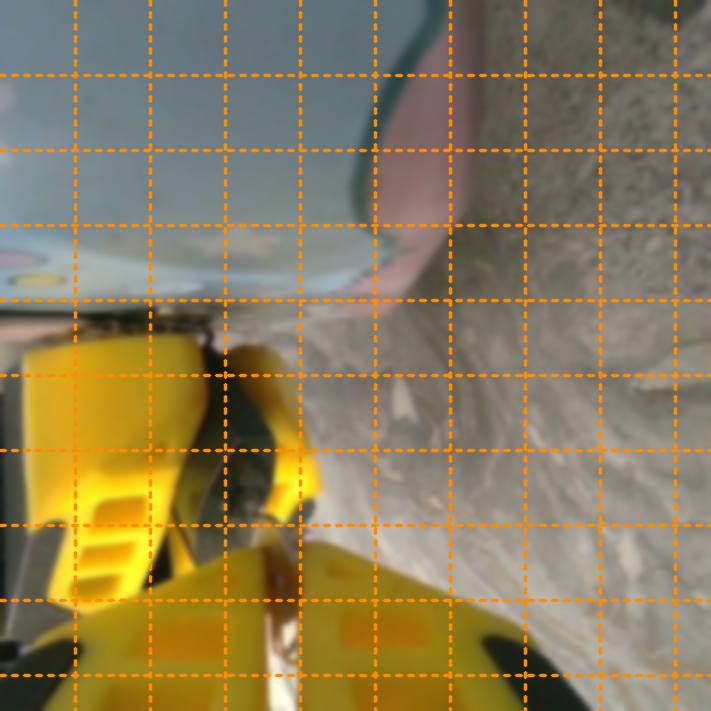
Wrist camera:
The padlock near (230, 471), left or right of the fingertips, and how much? 0.008 m to the left.
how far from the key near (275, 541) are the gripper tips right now 0.010 m from the fingertips.
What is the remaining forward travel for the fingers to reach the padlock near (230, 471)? 0.008 m forward.
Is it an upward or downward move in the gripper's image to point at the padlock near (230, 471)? It's up.
